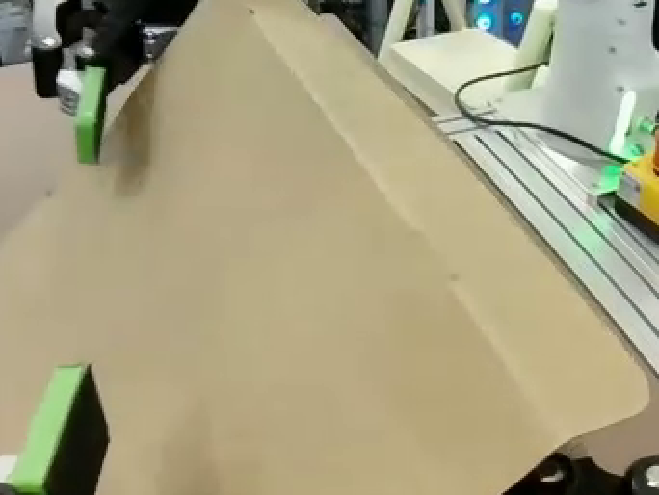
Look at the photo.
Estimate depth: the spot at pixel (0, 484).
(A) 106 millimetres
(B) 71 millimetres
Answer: A
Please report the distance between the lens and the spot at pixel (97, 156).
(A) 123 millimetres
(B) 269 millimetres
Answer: B
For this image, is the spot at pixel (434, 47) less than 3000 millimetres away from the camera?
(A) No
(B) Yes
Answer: B
